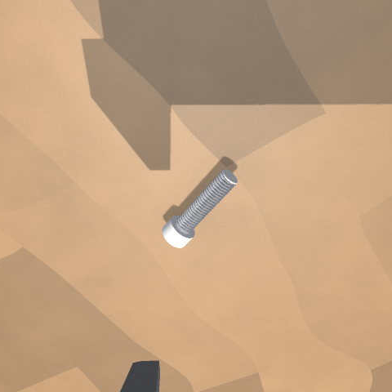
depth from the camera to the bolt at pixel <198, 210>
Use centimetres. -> Roughly 17.0 cm from the viewpoint.
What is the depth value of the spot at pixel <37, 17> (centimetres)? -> Estimated at 13.8 cm.
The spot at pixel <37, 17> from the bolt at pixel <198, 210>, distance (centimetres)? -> Best guess: 8.9 cm.
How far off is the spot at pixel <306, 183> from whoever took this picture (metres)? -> I'd estimate 0.172 m.
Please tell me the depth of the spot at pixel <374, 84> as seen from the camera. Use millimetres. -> 149 mm, roughly.
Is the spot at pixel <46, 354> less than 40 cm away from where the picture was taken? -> Yes.
